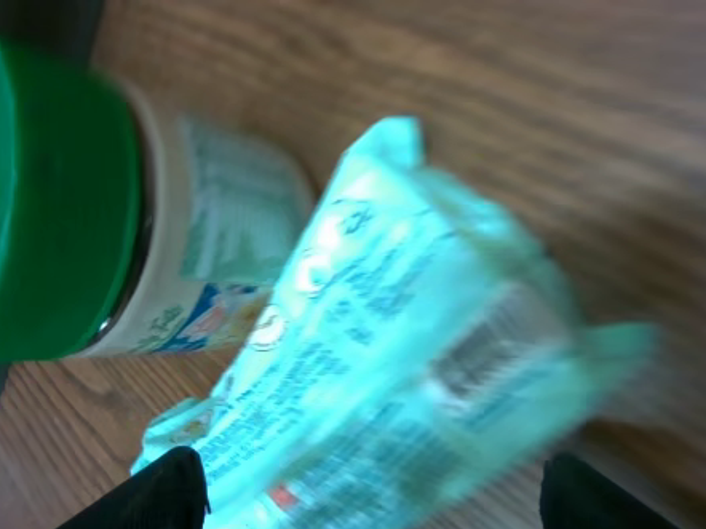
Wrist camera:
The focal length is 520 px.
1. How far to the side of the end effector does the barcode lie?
Roughly 2.7 cm right.
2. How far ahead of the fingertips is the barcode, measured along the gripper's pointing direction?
1.5 cm along the approach axis.
